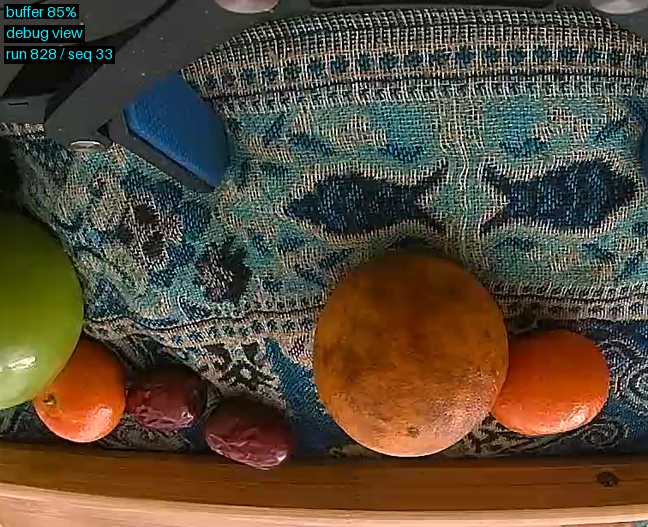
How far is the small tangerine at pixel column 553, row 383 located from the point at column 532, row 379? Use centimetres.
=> 0.6
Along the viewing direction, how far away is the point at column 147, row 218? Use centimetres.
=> 17.0
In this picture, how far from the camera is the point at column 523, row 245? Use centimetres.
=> 15.8
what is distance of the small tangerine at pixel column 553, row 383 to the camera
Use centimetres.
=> 15.8
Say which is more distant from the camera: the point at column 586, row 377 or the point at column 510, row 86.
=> point at column 586, row 377
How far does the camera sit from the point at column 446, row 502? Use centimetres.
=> 20.4
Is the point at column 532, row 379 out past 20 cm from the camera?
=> No
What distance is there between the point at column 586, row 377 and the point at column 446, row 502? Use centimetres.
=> 7.5
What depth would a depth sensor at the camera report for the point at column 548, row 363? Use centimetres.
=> 15.9
